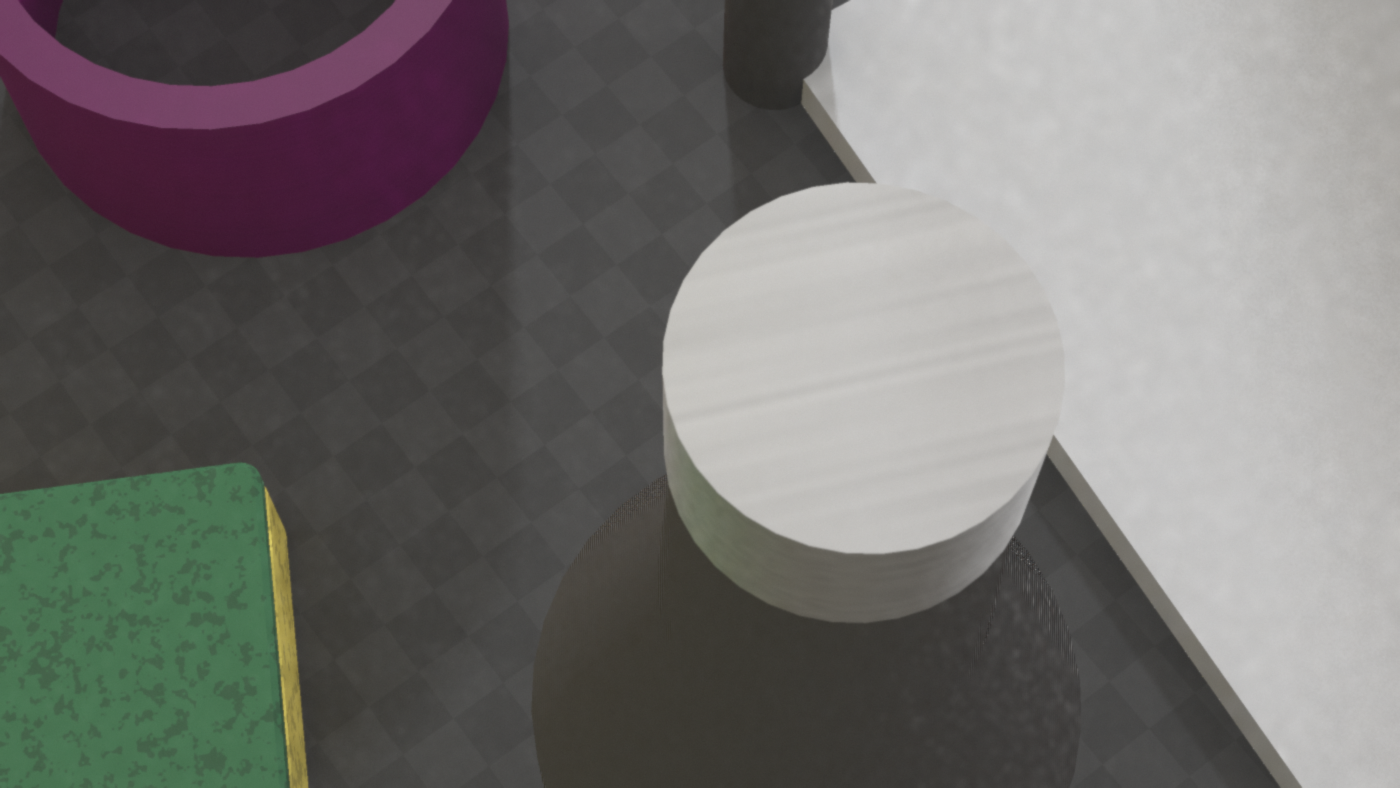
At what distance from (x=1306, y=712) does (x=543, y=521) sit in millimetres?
130

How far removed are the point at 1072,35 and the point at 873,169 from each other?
46 millimetres

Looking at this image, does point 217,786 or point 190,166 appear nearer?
point 217,786

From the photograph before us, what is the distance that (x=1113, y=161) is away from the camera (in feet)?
1.448

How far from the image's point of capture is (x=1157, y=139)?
0.443 metres

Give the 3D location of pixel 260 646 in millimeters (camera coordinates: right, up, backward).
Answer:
(-68, -39, -385)

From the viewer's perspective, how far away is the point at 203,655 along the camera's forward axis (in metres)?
0.384

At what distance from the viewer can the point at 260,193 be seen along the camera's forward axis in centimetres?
42.1

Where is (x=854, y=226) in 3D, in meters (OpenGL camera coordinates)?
(0.012, 0.013, -0.190)

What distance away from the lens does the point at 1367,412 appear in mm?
424

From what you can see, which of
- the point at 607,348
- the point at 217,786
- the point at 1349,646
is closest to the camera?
the point at 217,786

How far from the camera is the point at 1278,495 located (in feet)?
1.371

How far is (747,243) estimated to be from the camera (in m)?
0.189

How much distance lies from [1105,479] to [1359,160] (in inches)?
3.06

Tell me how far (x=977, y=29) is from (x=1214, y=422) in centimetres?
8.5

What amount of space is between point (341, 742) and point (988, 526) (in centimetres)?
24.5

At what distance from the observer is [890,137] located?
1.453 feet

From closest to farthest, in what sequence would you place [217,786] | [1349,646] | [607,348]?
[217,786], [1349,646], [607,348]

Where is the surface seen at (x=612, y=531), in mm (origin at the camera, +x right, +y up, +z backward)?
(-9, -15, -265)

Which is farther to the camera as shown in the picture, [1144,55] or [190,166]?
[1144,55]

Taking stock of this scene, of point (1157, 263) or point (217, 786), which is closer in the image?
point (217, 786)

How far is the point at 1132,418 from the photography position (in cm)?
42.3

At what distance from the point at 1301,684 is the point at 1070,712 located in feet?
0.500
